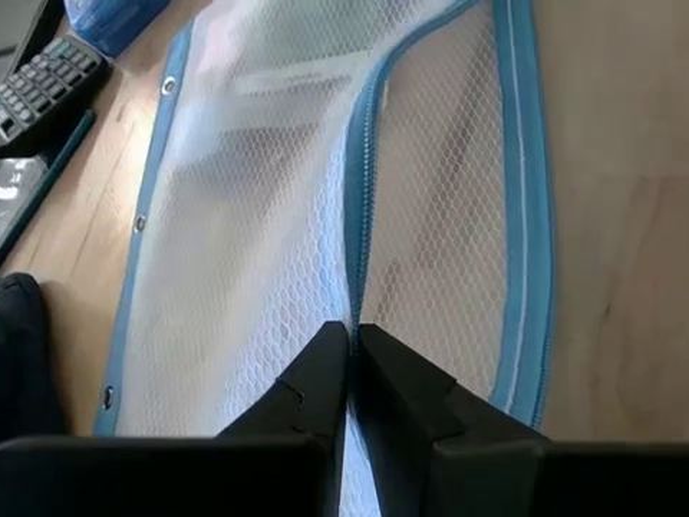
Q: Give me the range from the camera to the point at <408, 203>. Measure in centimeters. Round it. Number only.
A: 21
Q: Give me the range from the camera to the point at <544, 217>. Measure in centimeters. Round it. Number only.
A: 18
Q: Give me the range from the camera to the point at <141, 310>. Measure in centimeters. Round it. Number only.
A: 27
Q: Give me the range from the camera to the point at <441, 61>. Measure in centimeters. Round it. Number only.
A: 23
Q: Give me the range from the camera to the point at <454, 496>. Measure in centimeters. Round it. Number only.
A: 5
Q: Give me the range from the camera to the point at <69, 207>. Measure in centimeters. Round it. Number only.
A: 36
